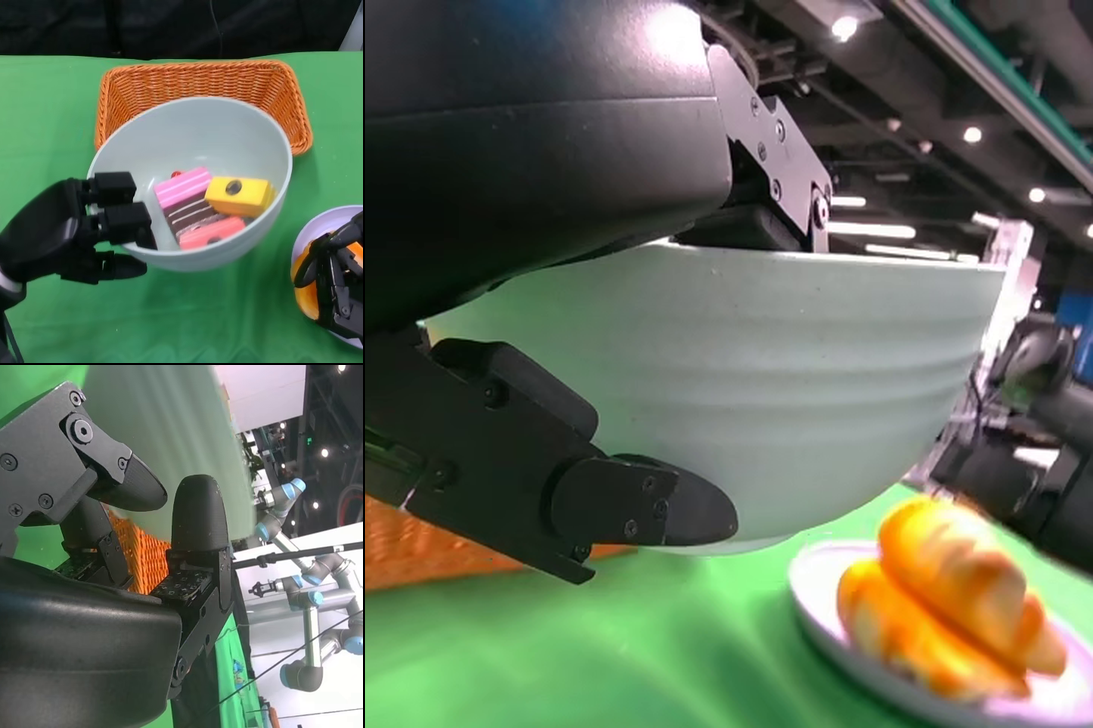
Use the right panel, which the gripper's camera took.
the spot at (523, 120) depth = 7.2 cm
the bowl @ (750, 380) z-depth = 14.6 cm
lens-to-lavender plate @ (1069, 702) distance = 30.8 cm
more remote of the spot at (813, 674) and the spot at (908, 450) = The spot at (813, 674)
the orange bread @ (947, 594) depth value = 28.7 cm
